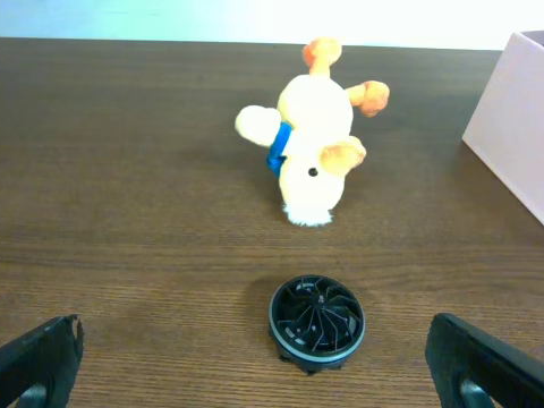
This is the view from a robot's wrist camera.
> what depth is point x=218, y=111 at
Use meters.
~0.398m
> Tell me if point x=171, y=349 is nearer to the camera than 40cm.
yes
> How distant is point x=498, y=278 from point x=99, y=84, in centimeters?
~44.9cm
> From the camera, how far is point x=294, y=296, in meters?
~0.208m
